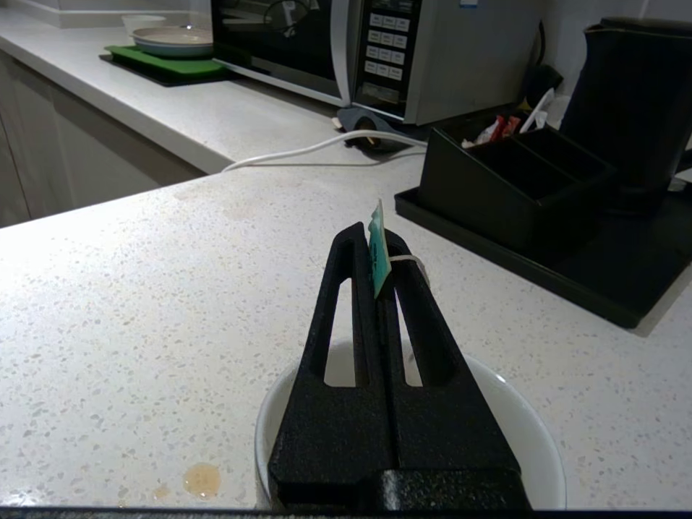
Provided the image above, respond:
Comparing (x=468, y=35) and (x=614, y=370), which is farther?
(x=468, y=35)

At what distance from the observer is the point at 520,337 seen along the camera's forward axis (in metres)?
0.339

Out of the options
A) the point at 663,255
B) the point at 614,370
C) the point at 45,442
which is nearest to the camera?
the point at 45,442

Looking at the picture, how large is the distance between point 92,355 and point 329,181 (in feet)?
1.050

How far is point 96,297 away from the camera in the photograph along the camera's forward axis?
0.329m

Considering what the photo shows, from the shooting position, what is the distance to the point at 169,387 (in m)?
0.269

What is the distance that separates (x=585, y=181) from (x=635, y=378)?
19.4 cm

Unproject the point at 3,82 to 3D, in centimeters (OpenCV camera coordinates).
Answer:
(-94.1, -48.6, 126.1)

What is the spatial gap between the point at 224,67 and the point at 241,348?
2.481 feet

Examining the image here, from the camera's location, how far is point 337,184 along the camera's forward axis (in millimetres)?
526

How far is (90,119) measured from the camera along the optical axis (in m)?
0.933

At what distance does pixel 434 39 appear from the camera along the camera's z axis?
1.953ft

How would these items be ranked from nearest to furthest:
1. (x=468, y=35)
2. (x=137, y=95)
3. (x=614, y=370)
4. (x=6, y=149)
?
(x=614, y=370), (x=468, y=35), (x=137, y=95), (x=6, y=149)

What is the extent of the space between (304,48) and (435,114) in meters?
0.229

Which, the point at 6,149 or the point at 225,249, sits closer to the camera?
the point at 225,249

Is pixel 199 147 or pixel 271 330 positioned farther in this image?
pixel 199 147

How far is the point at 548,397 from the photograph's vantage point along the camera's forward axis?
0.965ft

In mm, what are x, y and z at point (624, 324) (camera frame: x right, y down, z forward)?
(207, 48, 356)

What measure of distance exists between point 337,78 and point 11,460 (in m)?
0.592

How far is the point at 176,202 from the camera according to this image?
0.462 meters

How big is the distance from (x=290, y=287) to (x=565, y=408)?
7.93 inches

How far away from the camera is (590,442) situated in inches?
10.53

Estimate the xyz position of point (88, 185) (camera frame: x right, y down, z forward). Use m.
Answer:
(-0.612, -0.176, 1.100)
